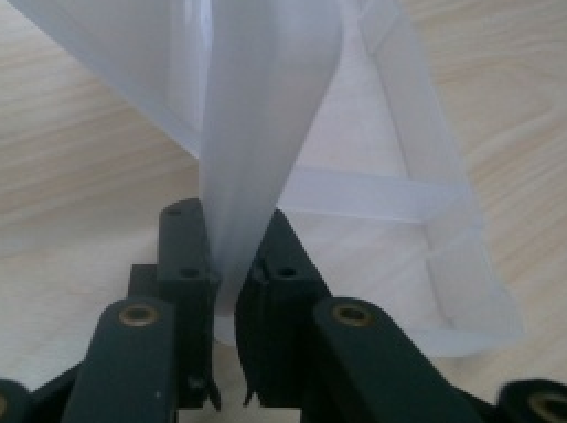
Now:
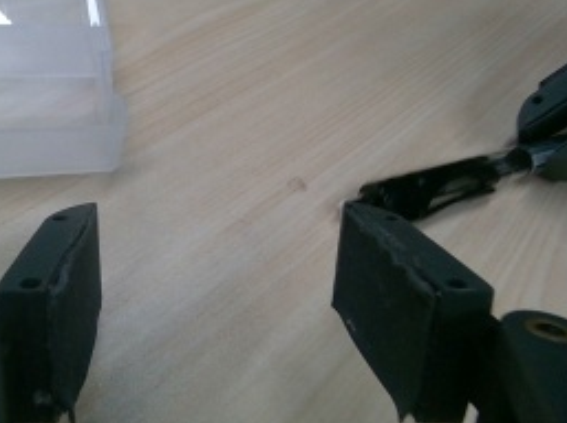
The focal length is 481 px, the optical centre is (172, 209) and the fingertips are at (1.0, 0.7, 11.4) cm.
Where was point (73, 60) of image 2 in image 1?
[381, 200]
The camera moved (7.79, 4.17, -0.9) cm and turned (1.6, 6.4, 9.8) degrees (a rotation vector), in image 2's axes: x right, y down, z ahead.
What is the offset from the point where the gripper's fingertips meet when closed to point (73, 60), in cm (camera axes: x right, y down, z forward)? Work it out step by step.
Same point in image 1: (381, 200)
Lens distortion: small
With the camera's turn undone = (381, 200) rotated by (-1.6, -6.4, -9.8) degrees = (317, 184)
Shift in x = 317 − 73 = 244 px
Pixels from centre = 317 − 172 = 145 px
Depth = (focal length × move right − pixels from centre × move ahead) / shift = (481 × 7.79 − 145 × (-0.9)) / 244 = (3746.99 − (-130.5)) / 244 = 3877.49 / 244 = 15.9 cm
Right of the camera = (x − centre x) × depth / focal length = (73 − 172) × 15.9 / 481 = -3.3 cm
Down from the camera = (y − centre y) × depth / focal length = (60 − 209) × 15.9 / 481 = -4.9 cm
Offset = (right, down, depth) − fingertips = (-3.3, -4.9, 15.9) − (1.0, 0.7, 11.4) = (-4.3, -5.6, 4.5) cm
Would closing now pinch that exact spot? no
